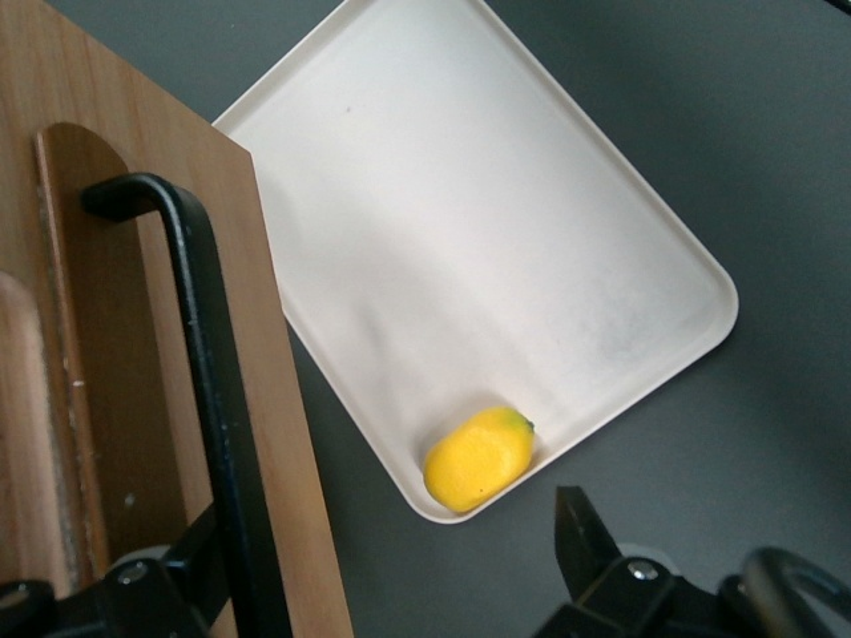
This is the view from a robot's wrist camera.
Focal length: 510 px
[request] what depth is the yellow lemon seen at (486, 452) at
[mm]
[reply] Around 330 millimetres.
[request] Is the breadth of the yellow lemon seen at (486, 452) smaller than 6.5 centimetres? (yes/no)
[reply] yes
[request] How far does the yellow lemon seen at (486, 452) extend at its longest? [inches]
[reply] Roughly 3.2 inches at its longest.
